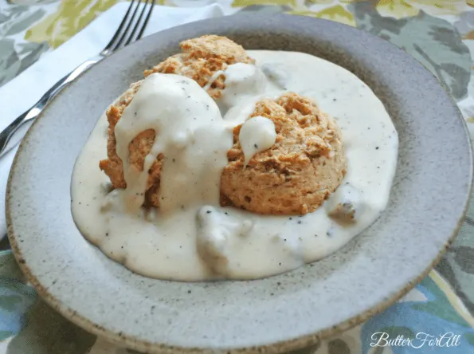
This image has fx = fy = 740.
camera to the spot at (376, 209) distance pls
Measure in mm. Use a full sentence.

Looking through the camera, the spot at (376, 209) is about 433 millimeters away.

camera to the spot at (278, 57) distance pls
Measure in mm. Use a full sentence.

Looking through the camera, the spot at (278, 57) is about 562 millimeters away.

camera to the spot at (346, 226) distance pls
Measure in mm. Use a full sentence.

Looking through the camera, the spot at (346, 226) is about 429 millimeters away.

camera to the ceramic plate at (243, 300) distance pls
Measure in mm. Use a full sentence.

Looking through the camera, the ceramic plate at (243, 300) is about 398 millimeters away.

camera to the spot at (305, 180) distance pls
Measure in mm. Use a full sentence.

Looking through the camera, the spot at (305, 180) is about 437 millimeters away.

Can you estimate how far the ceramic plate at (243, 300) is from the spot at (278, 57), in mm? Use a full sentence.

In the real scene, the spot at (278, 57) and the ceramic plate at (243, 300) are separated by 229 millimeters, point to point.

